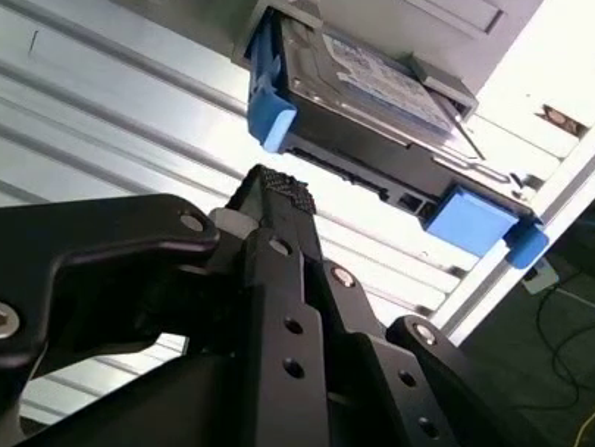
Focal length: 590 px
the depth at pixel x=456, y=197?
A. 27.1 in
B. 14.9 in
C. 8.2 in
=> C
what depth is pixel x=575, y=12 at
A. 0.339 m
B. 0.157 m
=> A
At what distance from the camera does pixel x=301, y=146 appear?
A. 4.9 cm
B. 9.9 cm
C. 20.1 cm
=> C
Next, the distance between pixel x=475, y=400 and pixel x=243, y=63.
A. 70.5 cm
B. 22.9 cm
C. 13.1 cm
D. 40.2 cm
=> B
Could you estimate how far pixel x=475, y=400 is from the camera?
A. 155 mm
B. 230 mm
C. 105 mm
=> C
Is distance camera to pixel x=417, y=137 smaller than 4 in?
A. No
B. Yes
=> A
